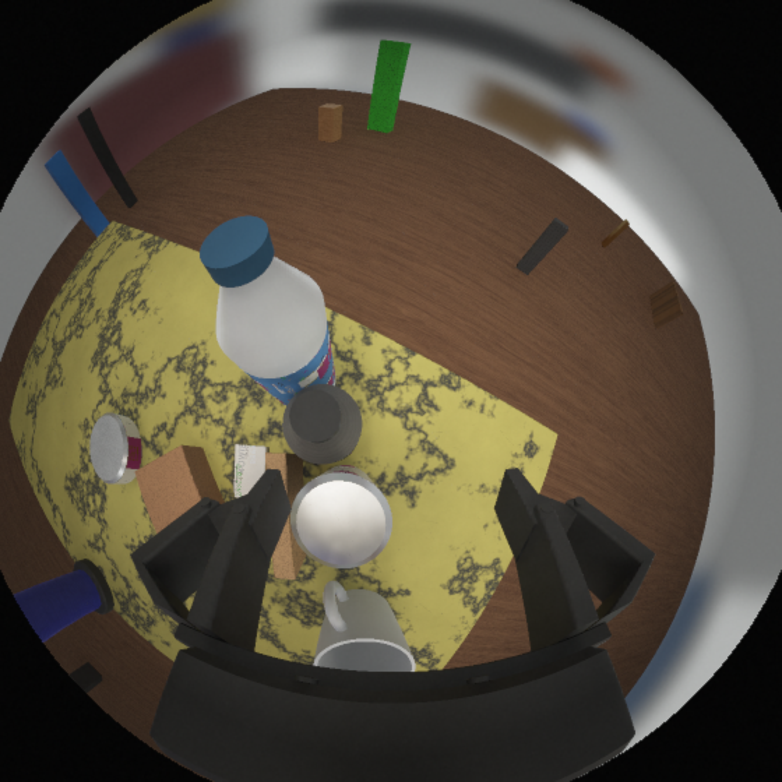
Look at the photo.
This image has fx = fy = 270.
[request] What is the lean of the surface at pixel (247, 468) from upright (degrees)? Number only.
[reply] 90
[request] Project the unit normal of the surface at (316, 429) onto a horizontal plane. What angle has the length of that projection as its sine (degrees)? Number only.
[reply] 0
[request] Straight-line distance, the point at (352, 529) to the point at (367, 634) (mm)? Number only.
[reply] 111
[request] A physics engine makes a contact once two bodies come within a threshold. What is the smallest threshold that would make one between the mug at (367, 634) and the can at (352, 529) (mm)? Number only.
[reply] 54
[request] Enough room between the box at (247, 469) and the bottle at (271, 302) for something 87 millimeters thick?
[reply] Nope
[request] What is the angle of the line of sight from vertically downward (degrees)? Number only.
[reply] 16
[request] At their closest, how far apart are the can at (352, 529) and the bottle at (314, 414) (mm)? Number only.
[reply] 4
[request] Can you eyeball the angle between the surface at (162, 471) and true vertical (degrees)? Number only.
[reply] 90
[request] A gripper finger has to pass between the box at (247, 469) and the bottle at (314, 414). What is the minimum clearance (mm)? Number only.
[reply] 36
